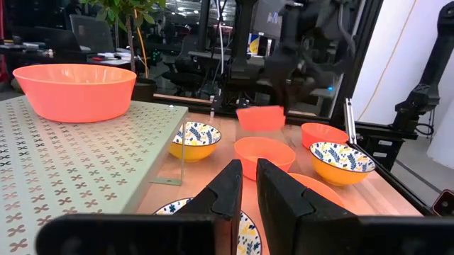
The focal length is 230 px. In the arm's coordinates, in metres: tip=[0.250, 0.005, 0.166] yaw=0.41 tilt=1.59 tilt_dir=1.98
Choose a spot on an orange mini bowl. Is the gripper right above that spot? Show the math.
Orange mini bowl: pixel (76, 93)
Where the gripper would land: (236, 244)
Gap right in the image ≈ -0.167 m
Gap up in the image ≈ 0.133 m
Image right, in the arm's axes = (cos(yaw), sin(yaw)) = (cos(0.41), sin(0.41)) = (0.917, 0.399)
Image up, in the arm's axes = (-sin(yaw), cos(yaw)) = (-0.399, 0.917)
Move = gap right × image right + gap up × image up = -0.167 × (0.917, 0.399) + 0.133 × (-0.399, 0.917) = (-0.206, 0.055) m
New position = tip + move = (0.250, 0.005) + (-0.206, 0.055) = (0.044, 0.060) m
Distance to move = √((-0.206)² + 0.055²) = 0.213 m
Lined up (within 0.02 m)? 0.213 ≥ 0.02, so no
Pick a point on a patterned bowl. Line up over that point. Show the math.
Patterned bowl: pixel (202, 137)
Where the gripper would land: (236, 244)
Gap right in the image ≈ -0.051 m
Gap up in the image ≈ 0.352 m
Image right, in the arm's axes = (cos(yaw), sin(yaw)) = (cos(0.41), sin(0.41)) = (0.917, 0.399)
Image up, in the arm's axes = (-sin(yaw), cos(yaw)) = (-0.399, 0.917)
Move = gap right × image right + gap up × image up = -0.051 × (0.917, 0.399) + 0.352 × (-0.399, 0.917) = (-0.187, 0.302) m
New position = tip + move = (0.250, 0.005) + (-0.187, 0.302) = (0.063, 0.307) m
Distance to move = √((-0.187)² + 0.302²) = 0.355 m
Lined up to begin with (within 0.02 m)? 0.355 ≥ 0.02, so no
